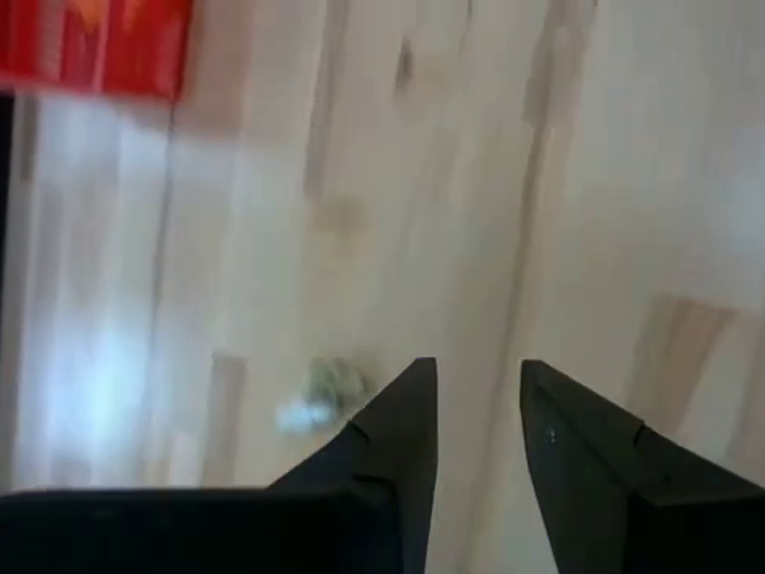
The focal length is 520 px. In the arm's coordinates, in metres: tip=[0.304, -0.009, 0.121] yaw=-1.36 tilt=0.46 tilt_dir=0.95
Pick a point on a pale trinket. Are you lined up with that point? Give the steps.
Pale trinket: pixel (321, 393)
Where the gripper would land: (548, 330)
Gap right in the picture ~ -0.110 m
Gap up in the picture ~ -0.034 m
Picture right, in the arm's axes = (cos(yaw), sin(yaw)) = (cos(-1.36), sin(-1.36)) = (0.209, -0.978)
Picture up, in the arm's axes = (-sin(yaw), cos(yaw)) = (0.978, 0.209)
Move = gap right * picture right + gap up * picture up = -0.110 * (0.209, -0.978) + (-0.034) * (0.978, 0.209) = (-0.056, 0.100) m
New position = tip + move = (0.304, -0.009) + (-0.056, 0.100) = (0.248, 0.091) m
Distance to move = sqrt((-0.056)**2 + 0.100**2) = 0.115 m
Lined up (within 0.02 m)? 0.115 >= 0.02, so no
